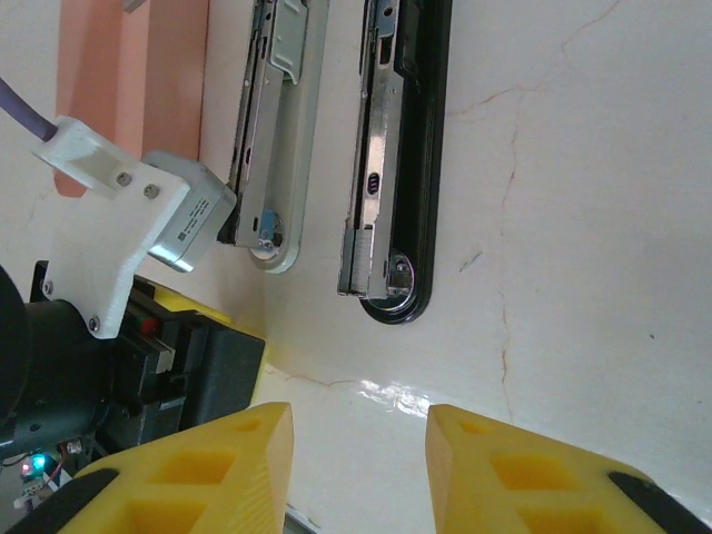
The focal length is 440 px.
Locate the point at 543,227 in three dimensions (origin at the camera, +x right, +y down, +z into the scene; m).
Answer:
(0.073, -0.015, 0.168)

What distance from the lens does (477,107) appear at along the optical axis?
0.601 feet

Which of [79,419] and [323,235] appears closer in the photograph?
[79,419]

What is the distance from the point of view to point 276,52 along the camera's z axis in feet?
0.709

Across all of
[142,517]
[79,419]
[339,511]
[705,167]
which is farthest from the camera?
[339,511]

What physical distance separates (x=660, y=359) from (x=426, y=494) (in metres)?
0.112

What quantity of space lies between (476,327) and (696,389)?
7.5 cm

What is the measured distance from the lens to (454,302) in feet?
0.621

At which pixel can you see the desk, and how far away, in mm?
[579,223], 161 mm

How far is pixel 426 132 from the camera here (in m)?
0.190

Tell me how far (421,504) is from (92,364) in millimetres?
152

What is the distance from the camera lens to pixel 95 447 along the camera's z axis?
0.574ft

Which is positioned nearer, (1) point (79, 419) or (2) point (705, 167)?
(2) point (705, 167)

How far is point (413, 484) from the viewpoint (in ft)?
0.657

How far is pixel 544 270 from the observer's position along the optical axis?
0.168 m

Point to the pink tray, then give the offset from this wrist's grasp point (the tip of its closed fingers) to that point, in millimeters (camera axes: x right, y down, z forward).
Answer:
(134, 78), offset (-175, -183, 248)

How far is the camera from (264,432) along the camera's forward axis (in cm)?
7.5

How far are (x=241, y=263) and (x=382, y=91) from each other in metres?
0.141

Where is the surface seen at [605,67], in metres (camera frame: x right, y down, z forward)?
(0.091, -0.072, 0.156)
